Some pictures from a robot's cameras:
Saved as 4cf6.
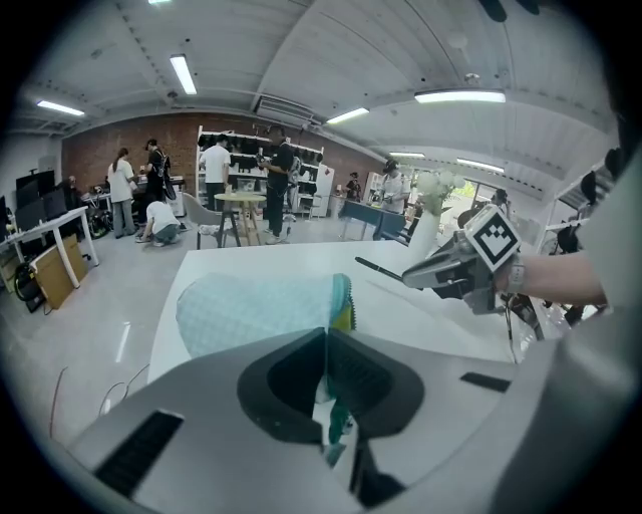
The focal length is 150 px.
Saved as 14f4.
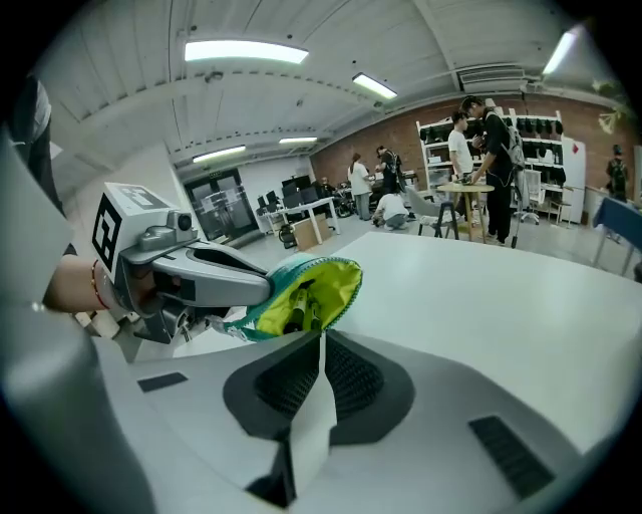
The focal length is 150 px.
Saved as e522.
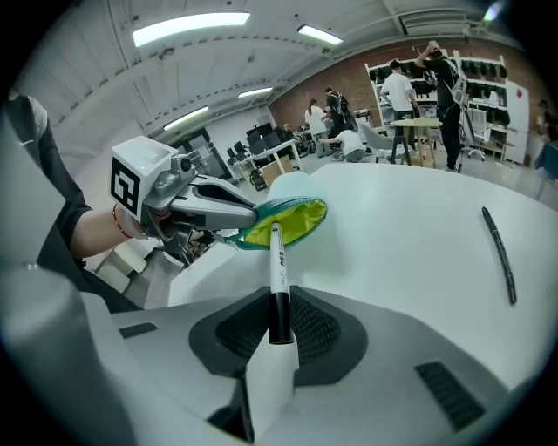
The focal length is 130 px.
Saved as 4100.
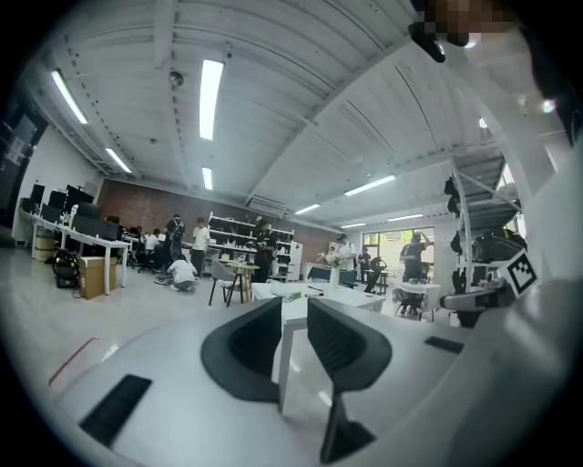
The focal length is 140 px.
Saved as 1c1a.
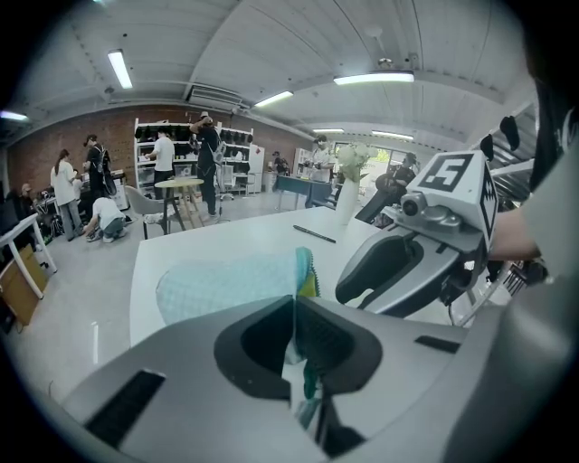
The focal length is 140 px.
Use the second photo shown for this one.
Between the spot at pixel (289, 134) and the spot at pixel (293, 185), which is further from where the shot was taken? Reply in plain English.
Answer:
The more distant is the spot at pixel (289, 134).
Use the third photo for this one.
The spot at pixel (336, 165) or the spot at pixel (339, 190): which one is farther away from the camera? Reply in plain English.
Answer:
The spot at pixel (336, 165) sits farther back.
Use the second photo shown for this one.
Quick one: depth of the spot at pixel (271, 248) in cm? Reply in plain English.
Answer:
I'd say 359.1 centimetres.
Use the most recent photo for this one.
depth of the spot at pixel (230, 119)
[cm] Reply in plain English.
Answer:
311.3 centimetres, roughly.
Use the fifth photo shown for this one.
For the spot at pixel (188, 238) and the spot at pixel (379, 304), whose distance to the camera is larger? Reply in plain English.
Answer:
The spot at pixel (188, 238) is further away.
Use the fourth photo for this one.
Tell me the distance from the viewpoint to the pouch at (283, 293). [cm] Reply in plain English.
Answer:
It's roughly 73.6 centimetres from the lens.
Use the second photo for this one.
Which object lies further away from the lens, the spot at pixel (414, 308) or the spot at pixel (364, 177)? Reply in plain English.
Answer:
The spot at pixel (364, 177), I'd say.
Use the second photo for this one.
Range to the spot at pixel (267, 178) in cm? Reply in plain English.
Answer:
510.5 centimetres or so.
